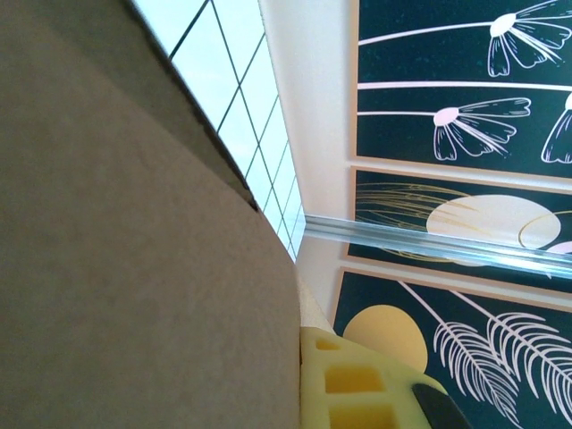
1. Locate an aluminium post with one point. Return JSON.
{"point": [429, 241]}
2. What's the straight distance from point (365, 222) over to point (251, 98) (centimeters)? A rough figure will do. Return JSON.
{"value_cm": 52}
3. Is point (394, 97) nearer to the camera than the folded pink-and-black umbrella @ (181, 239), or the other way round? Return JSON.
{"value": null}
